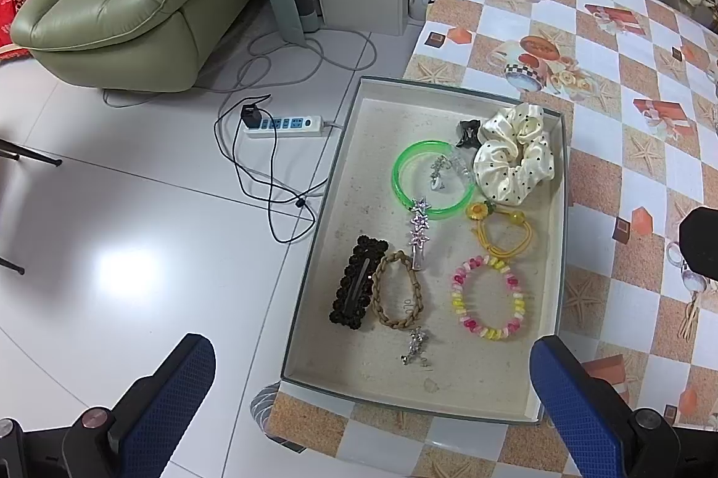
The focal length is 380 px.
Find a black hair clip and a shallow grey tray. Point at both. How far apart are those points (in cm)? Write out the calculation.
Black hair clip: pixel (358, 281), depth ~ 31.6 cm
Shallow grey tray: pixel (318, 239), depth ~ 31.5 cm
Offset across the image ~ 4.8 cm
Depth offset = 31.6 - 31.5 = 0.1 cm
Distance = sqrt(offset across the image**2 + depth offset**2) = sqrt(4.8**2 + 0.1**2) = 4.8 cm
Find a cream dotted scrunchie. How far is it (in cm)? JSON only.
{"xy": [515, 162], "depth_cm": 34.6}
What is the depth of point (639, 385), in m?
0.28
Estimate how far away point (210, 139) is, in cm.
105.0
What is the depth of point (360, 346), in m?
0.31
